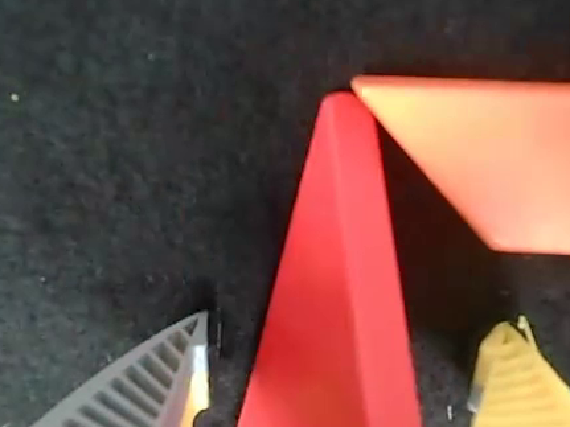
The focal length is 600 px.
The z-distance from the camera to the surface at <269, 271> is 145 mm.
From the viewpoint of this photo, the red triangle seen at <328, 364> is 112 mm away.
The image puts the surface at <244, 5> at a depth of 122 mm.
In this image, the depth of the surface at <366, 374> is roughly 101 mm.
